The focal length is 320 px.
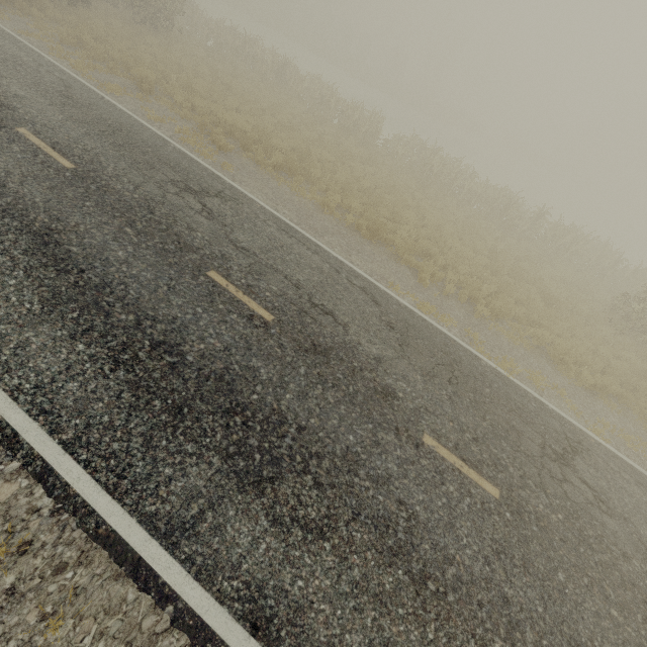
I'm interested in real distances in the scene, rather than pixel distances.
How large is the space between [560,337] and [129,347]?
13.2m

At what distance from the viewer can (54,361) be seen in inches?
170

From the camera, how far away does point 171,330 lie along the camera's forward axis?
5.26m

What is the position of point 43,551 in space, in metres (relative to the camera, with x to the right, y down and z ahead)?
(-2.79, 2.28, 3.23)

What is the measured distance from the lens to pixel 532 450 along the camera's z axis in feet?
21.3

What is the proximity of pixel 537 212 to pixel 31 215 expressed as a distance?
22.2 meters

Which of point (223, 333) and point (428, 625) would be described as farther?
point (223, 333)

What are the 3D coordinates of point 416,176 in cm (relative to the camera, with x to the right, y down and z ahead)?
(520, -828, 1820)

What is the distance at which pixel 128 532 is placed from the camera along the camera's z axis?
3.47 metres

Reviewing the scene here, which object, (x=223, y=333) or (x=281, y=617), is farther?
(x=223, y=333)

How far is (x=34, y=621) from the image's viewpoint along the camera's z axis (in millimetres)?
2934

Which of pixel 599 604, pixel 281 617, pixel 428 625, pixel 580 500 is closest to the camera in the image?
pixel 281 617

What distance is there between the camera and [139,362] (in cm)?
471

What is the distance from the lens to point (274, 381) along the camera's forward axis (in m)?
5.31

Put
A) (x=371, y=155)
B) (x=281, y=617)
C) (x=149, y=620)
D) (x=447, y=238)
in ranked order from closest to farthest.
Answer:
(x=149, y=620) < (x=281, y=617) < (x=447, y=238) < (x=371, y=155)

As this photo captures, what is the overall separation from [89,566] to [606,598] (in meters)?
7.00

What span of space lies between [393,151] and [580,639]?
827 inches

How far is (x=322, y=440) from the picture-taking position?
492cm

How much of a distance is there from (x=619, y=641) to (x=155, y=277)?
354 inches

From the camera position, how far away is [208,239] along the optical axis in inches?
285

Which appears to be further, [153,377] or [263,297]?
[263,297]

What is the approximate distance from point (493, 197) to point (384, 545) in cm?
1899
